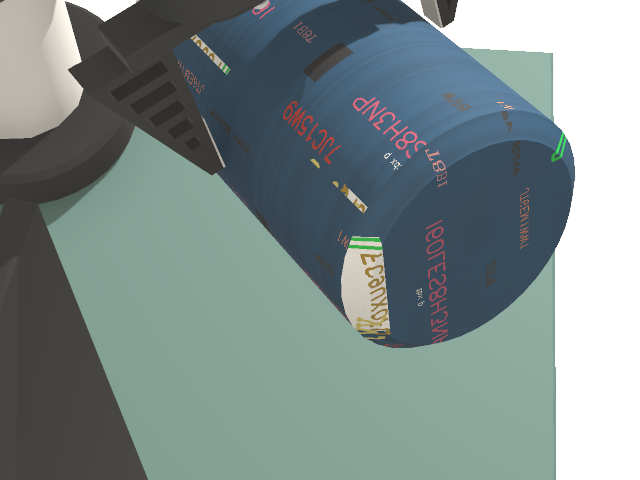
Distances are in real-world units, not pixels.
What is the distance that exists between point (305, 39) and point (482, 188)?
72 millimetres

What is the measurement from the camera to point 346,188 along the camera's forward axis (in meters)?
0.373

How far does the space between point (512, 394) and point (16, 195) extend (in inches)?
12.64

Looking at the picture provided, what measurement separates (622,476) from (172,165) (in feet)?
3.361

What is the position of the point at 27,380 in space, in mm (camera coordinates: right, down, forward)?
(-76, 36, 350)

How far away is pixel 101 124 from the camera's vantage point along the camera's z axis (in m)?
0.826

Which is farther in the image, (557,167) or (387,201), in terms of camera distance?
(557,167)

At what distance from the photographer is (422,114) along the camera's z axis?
0.372 meters

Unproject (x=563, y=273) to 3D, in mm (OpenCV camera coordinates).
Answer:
(328, 45, 1823)

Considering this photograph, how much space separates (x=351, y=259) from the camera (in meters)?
0.373

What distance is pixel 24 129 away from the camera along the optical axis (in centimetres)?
81.3

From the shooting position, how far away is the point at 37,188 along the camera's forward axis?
0.820 metres

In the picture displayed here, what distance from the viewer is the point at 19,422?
0.350m

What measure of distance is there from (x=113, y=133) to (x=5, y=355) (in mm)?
510

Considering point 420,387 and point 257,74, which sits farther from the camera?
point 420,387

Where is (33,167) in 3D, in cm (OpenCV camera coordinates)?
(-17.2, -4.4, 81.3)

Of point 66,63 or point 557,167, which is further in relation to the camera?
point 66,63

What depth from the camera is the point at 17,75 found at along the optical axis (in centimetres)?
76.6

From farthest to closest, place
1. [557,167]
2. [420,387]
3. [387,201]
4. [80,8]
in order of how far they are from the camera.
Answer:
[80,8], [420,387], [557,167], [387,201]

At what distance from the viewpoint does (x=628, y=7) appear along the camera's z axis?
2.021 m

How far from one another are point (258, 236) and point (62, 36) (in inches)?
6.60

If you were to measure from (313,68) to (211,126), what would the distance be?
0.046 m

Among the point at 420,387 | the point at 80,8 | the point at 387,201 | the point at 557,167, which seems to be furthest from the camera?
the point at 80,8
